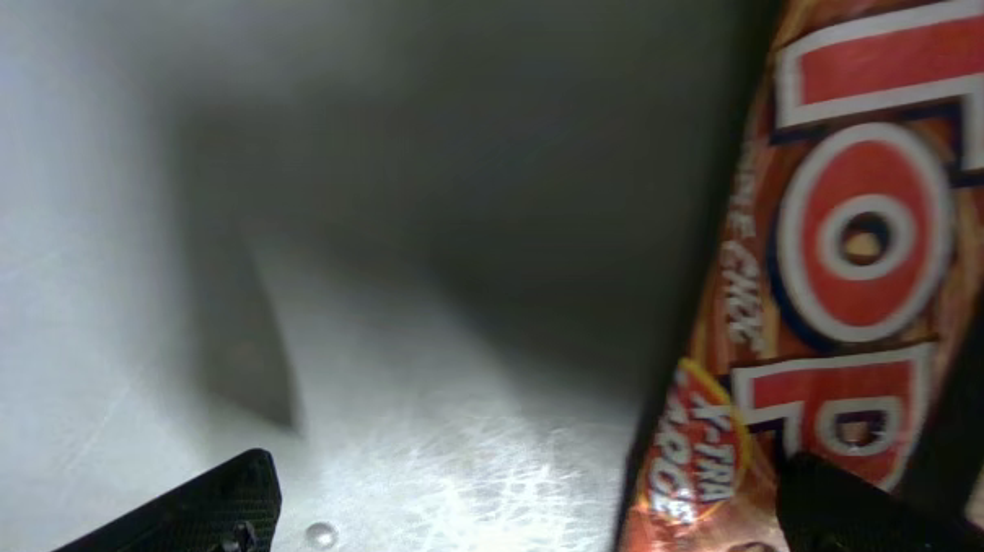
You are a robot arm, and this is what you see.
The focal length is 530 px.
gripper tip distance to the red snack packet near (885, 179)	7.6cm
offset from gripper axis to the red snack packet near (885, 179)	5.4cm to the right and 5.3cm up
